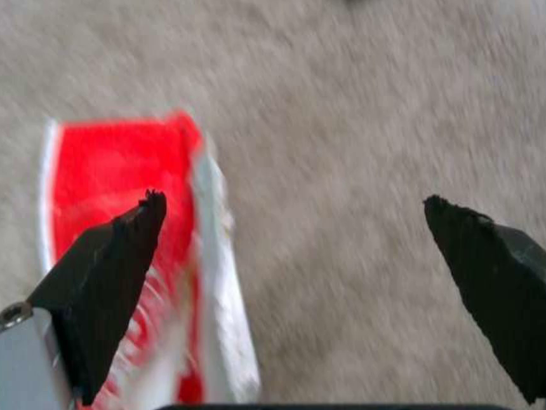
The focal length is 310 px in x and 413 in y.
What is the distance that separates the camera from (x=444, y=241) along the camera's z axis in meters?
0.11

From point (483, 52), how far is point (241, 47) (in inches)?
7.46

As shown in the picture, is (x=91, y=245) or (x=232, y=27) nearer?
(x=91, y=245)

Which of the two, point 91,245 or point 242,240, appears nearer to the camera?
point 91,245

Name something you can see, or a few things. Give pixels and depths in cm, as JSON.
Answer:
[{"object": "snack bag", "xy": [119, 171], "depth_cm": 13.6}]

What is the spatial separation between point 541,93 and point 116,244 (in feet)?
1.00

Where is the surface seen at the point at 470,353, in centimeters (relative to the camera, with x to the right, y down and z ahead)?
(11.0, 6.2, 17.3)

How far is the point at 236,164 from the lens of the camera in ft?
0.59

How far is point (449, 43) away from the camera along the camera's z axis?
23.6cm

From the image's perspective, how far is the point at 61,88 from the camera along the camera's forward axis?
174mm

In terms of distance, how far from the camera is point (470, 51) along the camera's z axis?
0.24 m

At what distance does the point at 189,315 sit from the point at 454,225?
9.5 cm

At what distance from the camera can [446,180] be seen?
0.661 feet

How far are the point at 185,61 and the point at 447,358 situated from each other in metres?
0.20

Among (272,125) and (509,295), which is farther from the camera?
(272,125)

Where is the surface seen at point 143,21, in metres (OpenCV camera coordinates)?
(-0.082, -0.087, 0.195)

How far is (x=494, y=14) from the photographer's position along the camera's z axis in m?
0.26

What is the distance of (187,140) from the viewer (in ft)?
0.44
